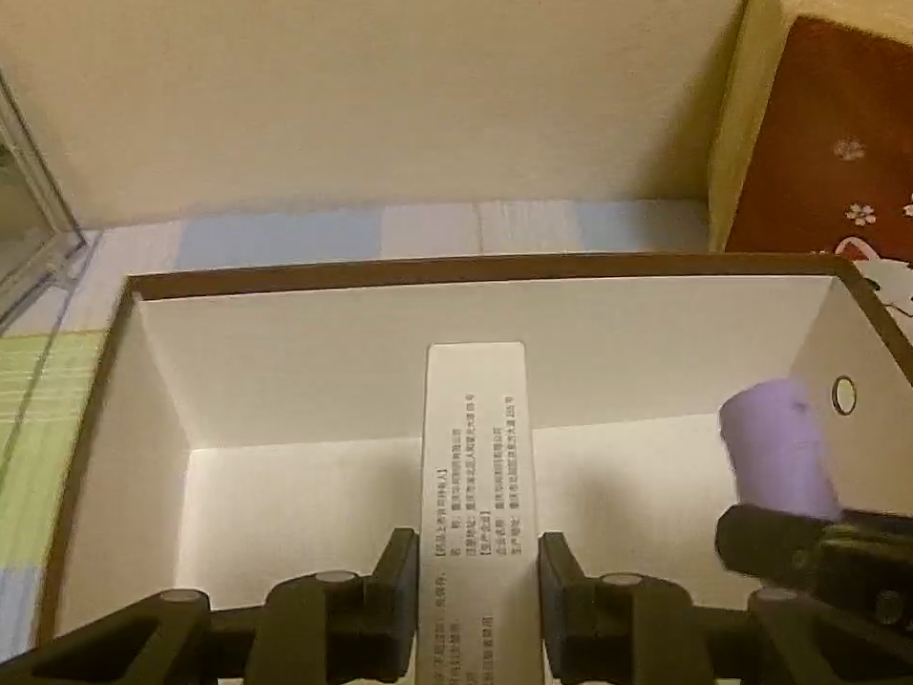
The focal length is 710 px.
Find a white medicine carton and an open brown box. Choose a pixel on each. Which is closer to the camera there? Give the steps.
White medicine carton: at (478, 495), depth ≈ 15.3 cm
Open brown box: at (491, 267), depth ≈ 30.6 cm
Compare the depths: 15.3 < 30.6
Closer to the camera: white medicine carton
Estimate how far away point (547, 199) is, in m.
0.554
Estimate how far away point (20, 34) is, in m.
0.373
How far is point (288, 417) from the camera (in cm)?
35.1
